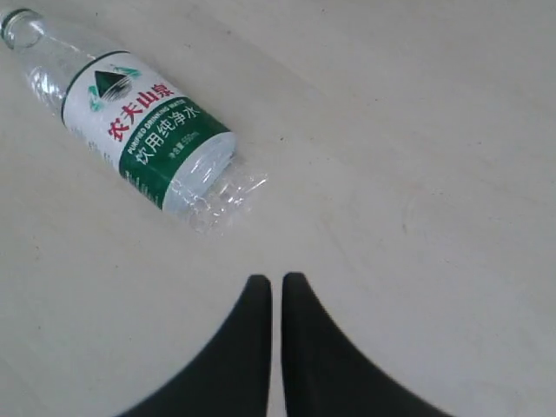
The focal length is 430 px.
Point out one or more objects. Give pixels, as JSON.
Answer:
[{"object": "plastic water bottle", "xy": [138, 126]}]

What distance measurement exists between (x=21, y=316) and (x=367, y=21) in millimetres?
323

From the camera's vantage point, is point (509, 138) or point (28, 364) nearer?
point (509, 138)

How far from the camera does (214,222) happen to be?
0.29 m

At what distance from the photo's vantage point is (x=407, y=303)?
267 millimetres

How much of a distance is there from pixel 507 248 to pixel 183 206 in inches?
7.78

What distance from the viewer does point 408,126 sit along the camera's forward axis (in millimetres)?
279

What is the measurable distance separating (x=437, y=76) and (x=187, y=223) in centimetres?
19.4

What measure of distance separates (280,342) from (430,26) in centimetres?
25.7

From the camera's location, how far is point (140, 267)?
0.30m

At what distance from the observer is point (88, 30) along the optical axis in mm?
321

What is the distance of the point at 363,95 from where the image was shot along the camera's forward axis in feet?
0.94

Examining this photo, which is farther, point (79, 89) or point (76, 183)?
point (76, 183)

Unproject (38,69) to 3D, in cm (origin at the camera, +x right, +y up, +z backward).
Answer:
(-15.5, 7.9, -28.1)

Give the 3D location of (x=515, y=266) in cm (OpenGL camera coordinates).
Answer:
(14.2, -4.5, -25.8)

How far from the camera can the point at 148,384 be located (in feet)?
0.96

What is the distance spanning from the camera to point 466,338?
258 mm
